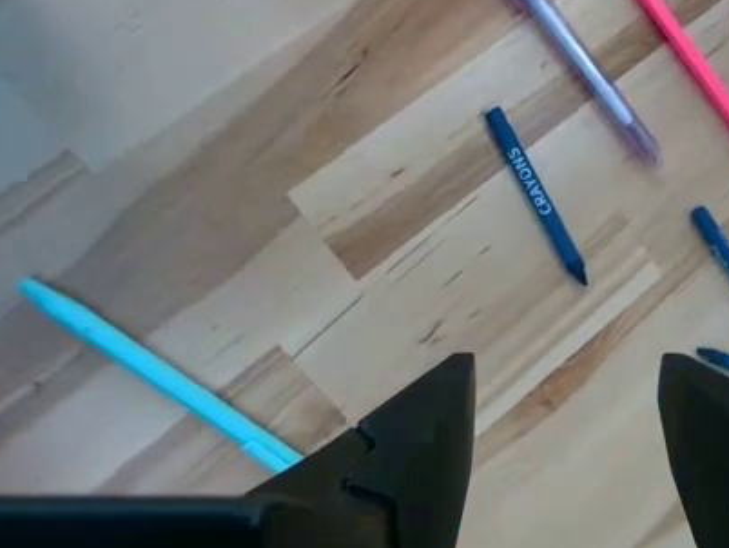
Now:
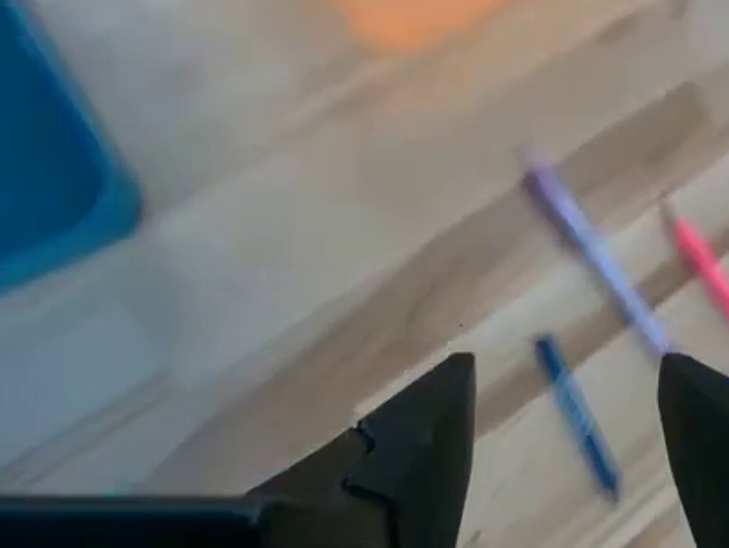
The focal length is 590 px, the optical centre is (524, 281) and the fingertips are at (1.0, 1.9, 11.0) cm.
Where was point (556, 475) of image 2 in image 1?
[518, 259]
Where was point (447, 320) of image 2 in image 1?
[382, 93]
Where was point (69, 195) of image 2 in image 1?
out of view
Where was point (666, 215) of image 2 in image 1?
out of view
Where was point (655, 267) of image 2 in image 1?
[613, 34]
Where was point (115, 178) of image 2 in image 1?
out of view
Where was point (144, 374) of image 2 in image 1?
[43, 157]
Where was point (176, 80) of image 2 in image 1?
out of view
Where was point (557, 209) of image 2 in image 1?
out of view
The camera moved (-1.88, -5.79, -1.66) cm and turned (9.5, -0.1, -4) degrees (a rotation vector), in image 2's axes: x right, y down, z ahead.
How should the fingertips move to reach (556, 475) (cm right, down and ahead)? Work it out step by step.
Match in image 1: (518, 259)
Lens distortion: small
With the camera's turn undone = (518, 259) rotated by (-9.5, 0.1, 4) degrees = (517, 357)
Shift in y = 357 - 475 = -118 px
Pixels from centre = 357 - 281 = 76 px
Depth = (focal length * move down - pixels from centre * move ahead) / shift = (590 * (-5.79) - 76 * (-1.66)) / (-118) = (-3416.1 - (-126.16)) / (-118) = -3289.94 / (-118) = 27.9 cm
Right of the camera = (x - centre x) * depth / focal length = (556 - 524) * 27.9 / 590 = 1.5 cm
Down from the camera = (y - centre y) * depth / focal length = (475 - 281) * 27.9 / 590 = 9.2 cm
From the fingertips = (right, down, depth) - fingertips = (1.5, 9.2, 27.9) - (1.0, 1.9, 11.0) = (0.5, 7.3, 16.9) cm
Between the fingers? no
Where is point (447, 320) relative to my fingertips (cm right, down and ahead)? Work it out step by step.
Match in image 1: (382, 93)
Lens distortion: small
With the camera's turn undone = (382, 93) rotated by (-9.5, 0.1, 4) degrees = (398, 187)
Shift in y = 187 - 320 = -133 px
Pixels from centre = 187 - 281 = -94 px
Depth = (focal length * move down - pixels from centre * move ahead) / shift = (590 * (-5.79) - (-94) * (-1.66)) / (-133) = (-3416.1 - 156.04) / (-133) = -3572.14 / (-133) = 26.9 cm
Right of the camera = (x - centre x) * depth / focal length = (447 - 524) * 26.9 / 590 = -3.5 cm
Down from the camera = (y - centre y) * depth / focal length = (320 - 281) * 26.9 / 590 = 1.8 cm
From the fingertips = (right, down, depth) - fingertips = (-3.5, 1.8, 26.9) - (1.0, 1.9, 11.0) = (-4.5, -0.1, 15.9) cm
Between the fingers? no
